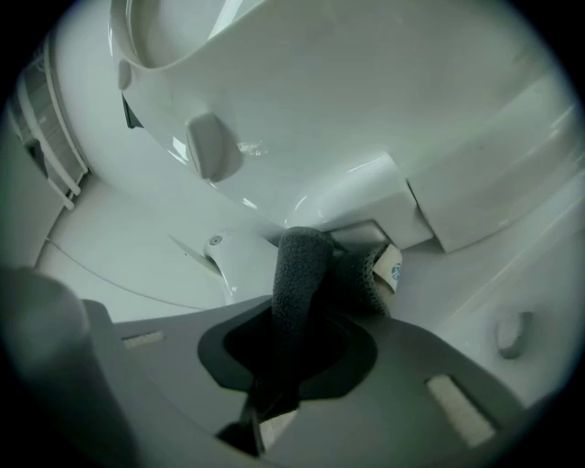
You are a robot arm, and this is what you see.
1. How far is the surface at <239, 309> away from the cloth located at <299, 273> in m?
It's about 0.042 metres.
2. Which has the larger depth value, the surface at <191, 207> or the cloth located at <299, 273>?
The surface at <191, 207>, by depth.
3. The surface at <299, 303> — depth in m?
Close to 0.077 metres.
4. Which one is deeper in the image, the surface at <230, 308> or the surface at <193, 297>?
The surface at <193, 297>, I'd say.
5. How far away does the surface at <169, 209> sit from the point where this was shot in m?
Looks like 0.676 metres.
